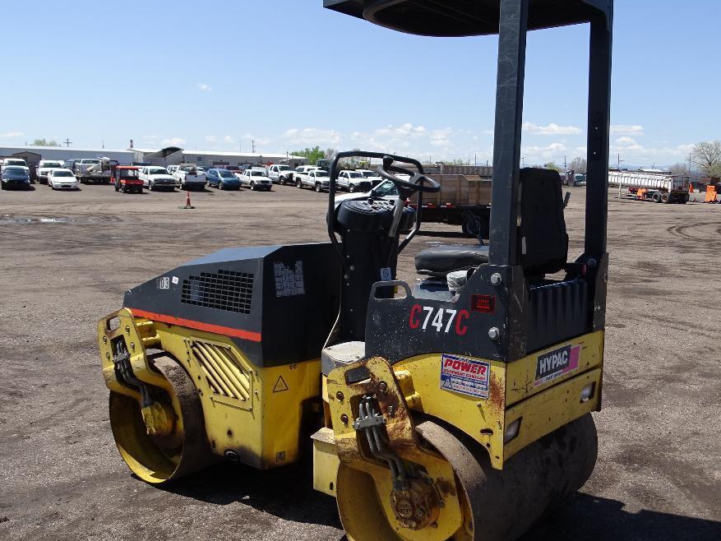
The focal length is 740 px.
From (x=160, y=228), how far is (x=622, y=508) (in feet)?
66.3

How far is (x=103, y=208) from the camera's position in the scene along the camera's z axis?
30.7m

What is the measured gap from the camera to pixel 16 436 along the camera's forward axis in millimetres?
5993

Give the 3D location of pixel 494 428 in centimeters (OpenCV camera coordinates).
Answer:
(60, 71, 331)

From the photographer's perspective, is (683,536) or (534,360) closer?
(534,360)

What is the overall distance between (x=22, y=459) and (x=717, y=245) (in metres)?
21.2

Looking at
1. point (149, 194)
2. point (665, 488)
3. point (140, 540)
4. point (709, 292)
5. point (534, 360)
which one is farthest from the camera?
point (149, 194)

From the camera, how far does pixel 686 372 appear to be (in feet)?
26.9

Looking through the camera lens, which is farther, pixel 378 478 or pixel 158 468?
pixel 158 468

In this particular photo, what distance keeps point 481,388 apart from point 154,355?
8.56 feet

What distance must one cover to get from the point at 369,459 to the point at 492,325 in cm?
98

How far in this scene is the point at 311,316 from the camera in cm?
458

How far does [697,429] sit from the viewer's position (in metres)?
6.49

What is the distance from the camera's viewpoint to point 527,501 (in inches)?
147

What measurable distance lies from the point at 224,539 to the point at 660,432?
13.1ft

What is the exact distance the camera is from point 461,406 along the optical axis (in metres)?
3.41

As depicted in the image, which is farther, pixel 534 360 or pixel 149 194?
pixel 149 194

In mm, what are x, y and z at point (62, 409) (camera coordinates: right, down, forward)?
(-2673, 1248, 6644)

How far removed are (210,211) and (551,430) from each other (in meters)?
28.5

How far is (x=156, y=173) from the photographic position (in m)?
47.1

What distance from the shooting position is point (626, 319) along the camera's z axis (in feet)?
35.8

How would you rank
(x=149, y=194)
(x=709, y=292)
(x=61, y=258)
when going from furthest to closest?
1. (x=149, y=194)
2. (x=61, y=258)
3. (x=709, y=292)

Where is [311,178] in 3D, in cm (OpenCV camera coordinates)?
(-342, -646, 5199)
